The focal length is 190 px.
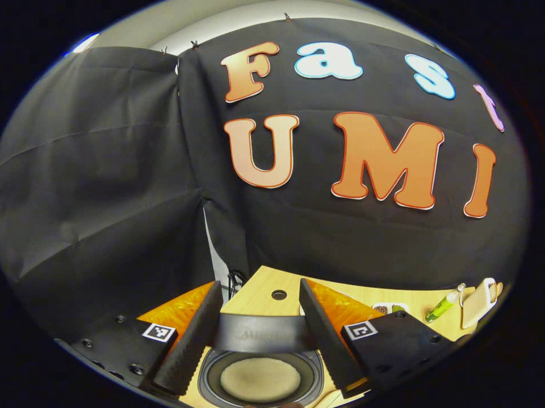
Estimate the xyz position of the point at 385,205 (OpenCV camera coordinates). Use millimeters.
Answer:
(354, 6, 487)

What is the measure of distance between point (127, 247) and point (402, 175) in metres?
0.991

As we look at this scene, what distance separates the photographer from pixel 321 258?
63.9 centimetres

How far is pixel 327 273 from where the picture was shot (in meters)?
0.651

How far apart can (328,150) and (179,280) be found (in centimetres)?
105.7

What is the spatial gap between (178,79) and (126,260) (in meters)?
1.071

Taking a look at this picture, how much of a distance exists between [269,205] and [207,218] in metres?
0.460

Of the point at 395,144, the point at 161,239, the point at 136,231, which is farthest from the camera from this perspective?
the point at 161,239

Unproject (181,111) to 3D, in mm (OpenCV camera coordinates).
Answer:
(-460, -556, 744)

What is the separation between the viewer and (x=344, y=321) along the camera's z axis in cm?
7.7

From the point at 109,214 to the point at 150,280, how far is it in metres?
0.429

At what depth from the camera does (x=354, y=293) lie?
53.8 cm

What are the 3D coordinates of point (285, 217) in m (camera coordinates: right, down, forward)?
(0.048, 0.058, 0.667)

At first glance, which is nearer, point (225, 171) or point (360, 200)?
point (360, 200)

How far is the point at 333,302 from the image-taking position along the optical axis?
0.336ft

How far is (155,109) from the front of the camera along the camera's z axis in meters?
0.601

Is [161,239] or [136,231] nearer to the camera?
[136,231]

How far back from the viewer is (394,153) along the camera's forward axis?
425mm

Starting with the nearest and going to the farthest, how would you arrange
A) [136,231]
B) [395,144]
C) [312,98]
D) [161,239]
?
[395,144] < [312,98] < [136,231] < [161,239]

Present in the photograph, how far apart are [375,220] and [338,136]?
314mm

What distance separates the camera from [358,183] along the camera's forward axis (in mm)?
500

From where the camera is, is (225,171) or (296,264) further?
(225,171)

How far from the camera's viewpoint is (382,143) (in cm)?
42.9
